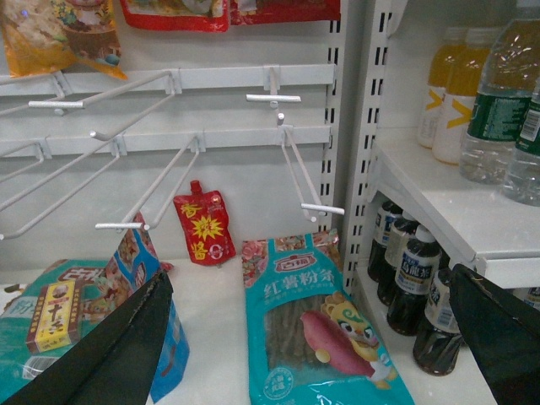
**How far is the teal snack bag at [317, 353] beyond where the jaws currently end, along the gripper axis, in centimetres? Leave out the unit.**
22.0

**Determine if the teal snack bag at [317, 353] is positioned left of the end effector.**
no

